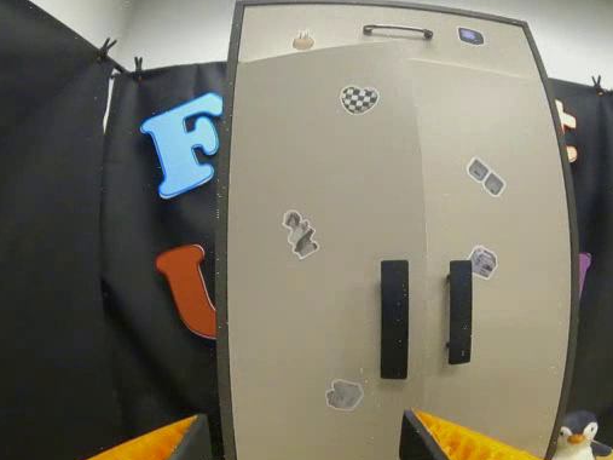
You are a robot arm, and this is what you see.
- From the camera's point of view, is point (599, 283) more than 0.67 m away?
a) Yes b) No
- a)
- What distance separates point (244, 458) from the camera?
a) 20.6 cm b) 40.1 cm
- b)
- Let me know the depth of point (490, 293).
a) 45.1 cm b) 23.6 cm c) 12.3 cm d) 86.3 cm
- a)
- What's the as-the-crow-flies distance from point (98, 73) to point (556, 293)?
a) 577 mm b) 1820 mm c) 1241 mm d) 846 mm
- c)
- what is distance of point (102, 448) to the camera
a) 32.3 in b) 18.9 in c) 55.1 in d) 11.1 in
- a)
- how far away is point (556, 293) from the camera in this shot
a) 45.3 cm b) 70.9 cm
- a)
